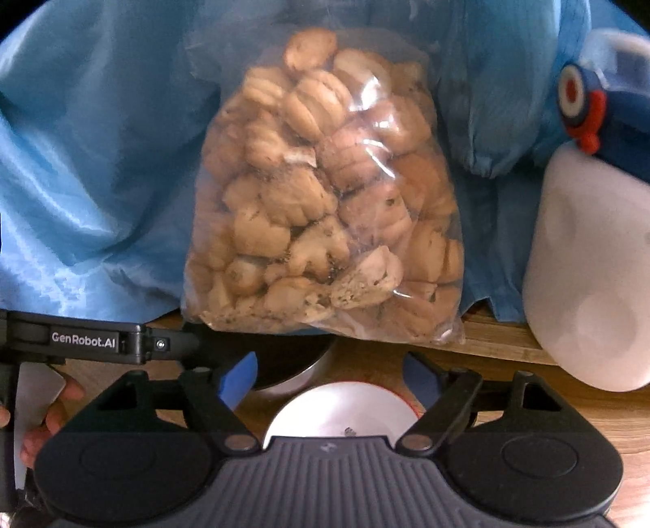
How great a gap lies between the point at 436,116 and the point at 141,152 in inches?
9.58

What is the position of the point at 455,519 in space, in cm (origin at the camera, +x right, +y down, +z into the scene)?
(2.0, 3.8, 3.3)

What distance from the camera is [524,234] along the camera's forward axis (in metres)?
0.143

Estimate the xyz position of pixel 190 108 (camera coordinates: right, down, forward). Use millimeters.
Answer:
(-118, -148, 206)

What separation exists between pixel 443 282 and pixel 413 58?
0.382 ft

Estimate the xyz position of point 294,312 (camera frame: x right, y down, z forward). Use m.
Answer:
(-0.015, 0.014, 0.134)

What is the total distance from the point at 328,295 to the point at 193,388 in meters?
0.068

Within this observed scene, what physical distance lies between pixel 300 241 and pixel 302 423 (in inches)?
4.34

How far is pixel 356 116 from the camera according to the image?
0.108m

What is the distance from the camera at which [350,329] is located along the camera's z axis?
138 mm

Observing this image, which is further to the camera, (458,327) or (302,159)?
(458,327)

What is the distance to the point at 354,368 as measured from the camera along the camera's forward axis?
0.227 metres

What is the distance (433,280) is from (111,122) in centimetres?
27.7

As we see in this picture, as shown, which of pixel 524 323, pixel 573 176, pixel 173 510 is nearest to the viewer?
pixel 173 510

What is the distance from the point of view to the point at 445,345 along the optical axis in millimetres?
156

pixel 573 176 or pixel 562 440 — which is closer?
pixel 562 440

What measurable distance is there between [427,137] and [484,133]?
1.33 inches

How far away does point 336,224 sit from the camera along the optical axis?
12.1 cm

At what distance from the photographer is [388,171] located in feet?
0.379

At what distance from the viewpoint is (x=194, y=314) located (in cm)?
17.7

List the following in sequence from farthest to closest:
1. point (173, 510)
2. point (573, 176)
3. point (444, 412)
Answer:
point (573, 176), point (444, 412), point (173, 510)

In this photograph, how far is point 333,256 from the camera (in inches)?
4.89

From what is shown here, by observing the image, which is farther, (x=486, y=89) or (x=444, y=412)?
(x=486, y=89)
